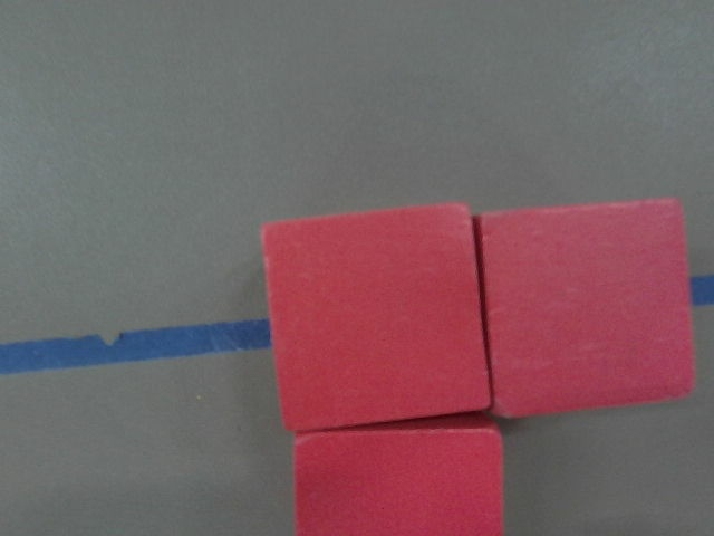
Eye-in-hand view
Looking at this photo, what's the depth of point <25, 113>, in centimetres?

17.0 centimetres

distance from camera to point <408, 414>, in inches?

4.9 inches

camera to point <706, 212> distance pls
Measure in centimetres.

18.0 centimetres

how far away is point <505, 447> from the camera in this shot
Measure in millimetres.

175 millimetres

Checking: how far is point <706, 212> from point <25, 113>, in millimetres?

233 millimetres

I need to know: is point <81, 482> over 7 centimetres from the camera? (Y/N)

Y

